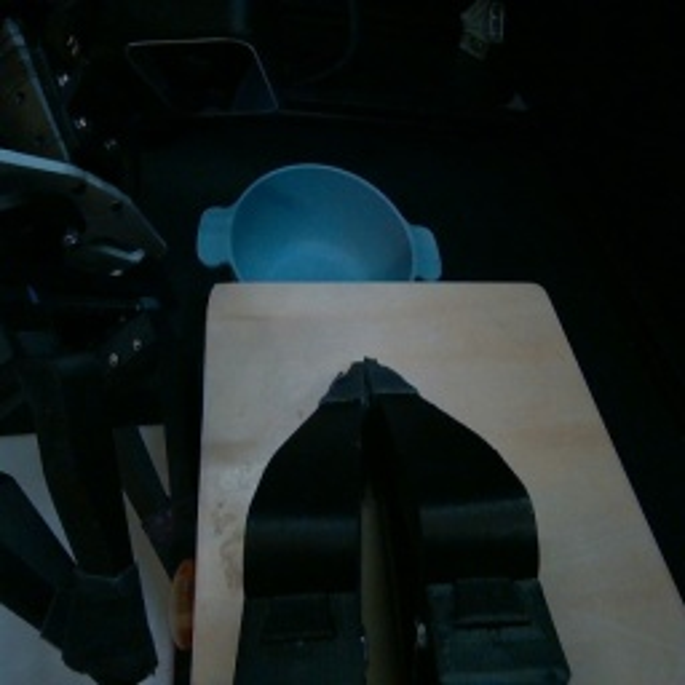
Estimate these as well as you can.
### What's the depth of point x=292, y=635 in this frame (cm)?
The camera is 6.8 cm from point x=292, y=635.

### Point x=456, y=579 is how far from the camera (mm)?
72 mm or so.

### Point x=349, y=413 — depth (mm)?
Approximately 106 mm.

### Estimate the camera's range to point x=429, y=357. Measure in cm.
Depth: 16.2 cm.

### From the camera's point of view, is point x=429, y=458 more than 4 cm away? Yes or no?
Yes.

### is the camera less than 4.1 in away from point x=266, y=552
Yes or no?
Yes.

